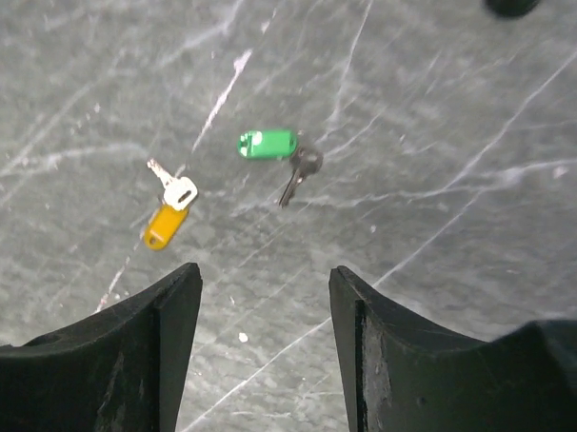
Left/right direction to push the yellow-orange key located at column 168, row 221 to the green key located at column 256, row 143: right.
The answer for where the green key located at column 256, row 143 is vertically in the image relative to the yellow-orange key located at column 168, row 221 is up.
